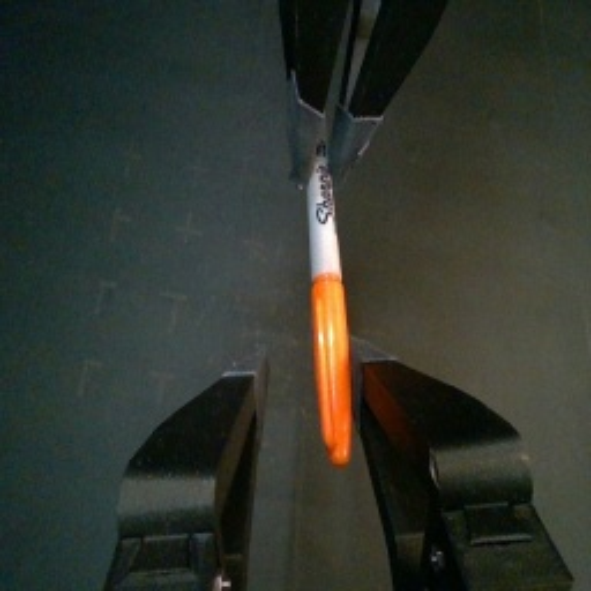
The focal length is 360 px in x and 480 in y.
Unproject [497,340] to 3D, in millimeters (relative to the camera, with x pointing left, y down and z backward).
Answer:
(-147, 22, -260)

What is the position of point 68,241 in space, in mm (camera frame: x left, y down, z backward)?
(158, -31, -250)

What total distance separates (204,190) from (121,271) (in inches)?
2.86

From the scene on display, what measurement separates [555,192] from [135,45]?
36.0 cm

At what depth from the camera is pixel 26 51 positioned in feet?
0.938

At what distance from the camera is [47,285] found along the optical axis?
24.1 cm

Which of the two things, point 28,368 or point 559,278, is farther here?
point 559,278

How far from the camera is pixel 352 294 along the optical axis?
0.853ft

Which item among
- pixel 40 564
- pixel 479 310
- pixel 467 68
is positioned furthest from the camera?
pixel 467 68

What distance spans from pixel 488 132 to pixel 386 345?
0.569 ft

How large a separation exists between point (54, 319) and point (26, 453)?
0.063 meters

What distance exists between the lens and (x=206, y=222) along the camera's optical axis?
0.262 metres

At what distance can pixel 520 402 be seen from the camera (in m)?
0.250

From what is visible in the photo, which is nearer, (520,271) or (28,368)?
(28,368)

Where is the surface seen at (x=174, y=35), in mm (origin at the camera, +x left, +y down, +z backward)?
(102, -167, -302)

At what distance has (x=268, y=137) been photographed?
0.284 meters

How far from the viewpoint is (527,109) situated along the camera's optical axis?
0.316 m

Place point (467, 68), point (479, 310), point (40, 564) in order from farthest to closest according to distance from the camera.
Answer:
point (467, 68), point (479, 310), point (40, 564)

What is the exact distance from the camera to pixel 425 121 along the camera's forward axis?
303mm

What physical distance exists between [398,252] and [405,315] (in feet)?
0.120

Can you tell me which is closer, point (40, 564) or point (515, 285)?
point (40, 564)

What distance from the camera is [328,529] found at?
223 mm

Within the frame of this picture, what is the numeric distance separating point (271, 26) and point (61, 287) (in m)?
0.233
